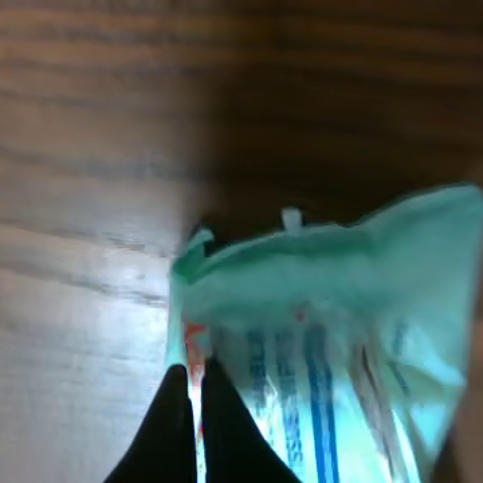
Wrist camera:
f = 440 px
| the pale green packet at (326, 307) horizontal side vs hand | Right. |
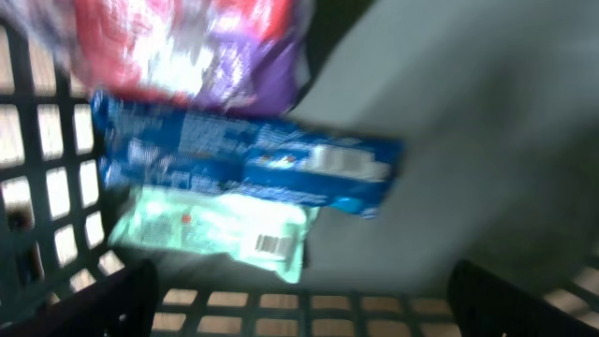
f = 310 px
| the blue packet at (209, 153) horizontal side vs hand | Left. |
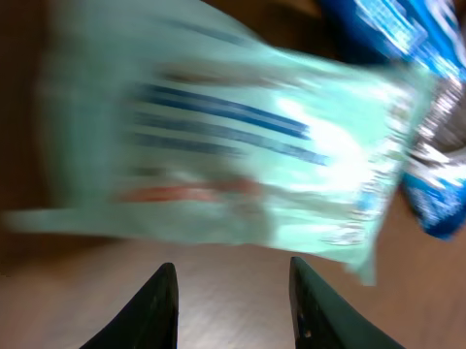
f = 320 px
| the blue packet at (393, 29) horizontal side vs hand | Right. |
